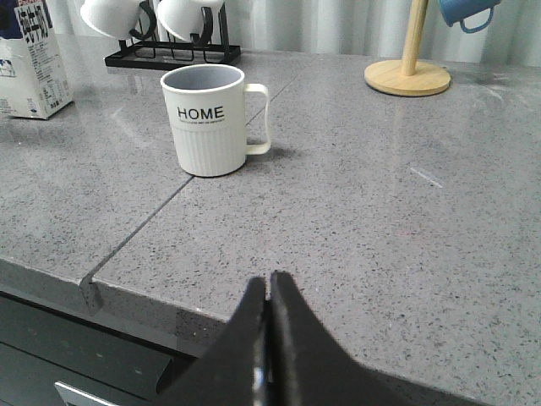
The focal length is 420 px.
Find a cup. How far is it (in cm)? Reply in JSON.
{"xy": [204, 95], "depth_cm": 38.4}
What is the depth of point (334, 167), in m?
0.447
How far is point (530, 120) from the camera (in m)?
0.522
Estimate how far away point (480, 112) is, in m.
0.546
